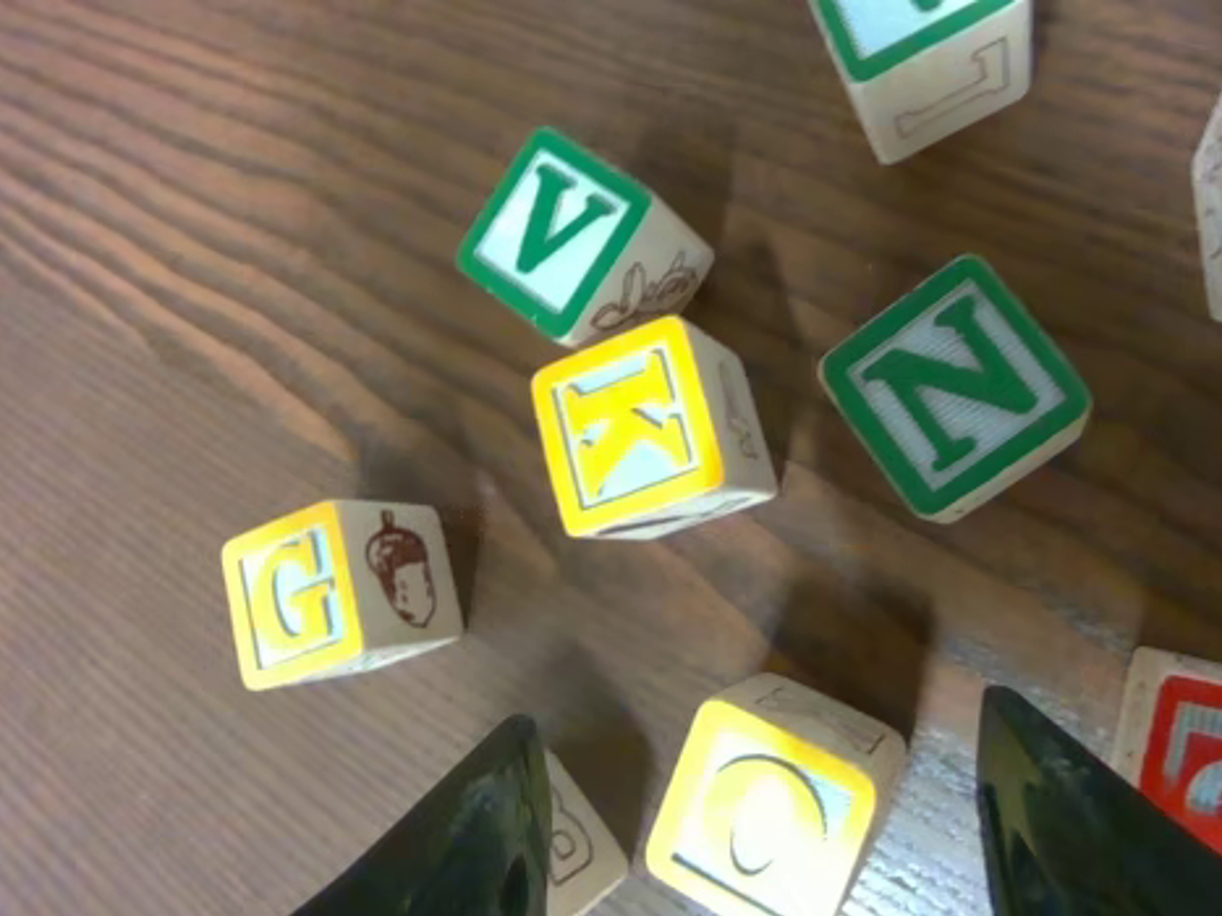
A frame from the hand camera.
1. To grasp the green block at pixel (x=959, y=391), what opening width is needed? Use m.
0.030
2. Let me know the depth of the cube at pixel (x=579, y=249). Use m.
0.146
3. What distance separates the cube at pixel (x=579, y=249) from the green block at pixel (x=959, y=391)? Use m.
0.069
